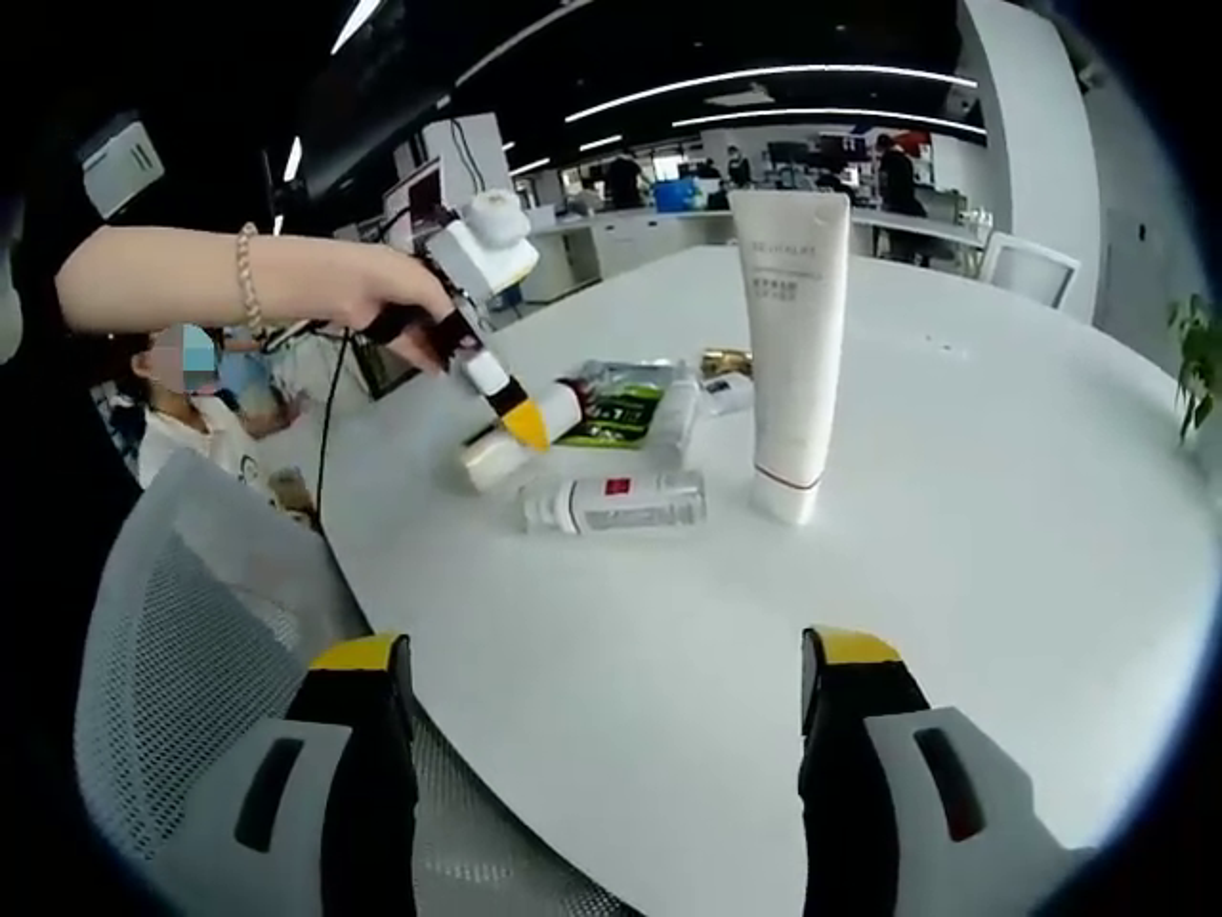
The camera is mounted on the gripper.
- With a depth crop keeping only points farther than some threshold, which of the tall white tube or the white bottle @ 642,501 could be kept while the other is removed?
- The white bottle
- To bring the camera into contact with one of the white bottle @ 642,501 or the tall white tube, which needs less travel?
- The tall white tube
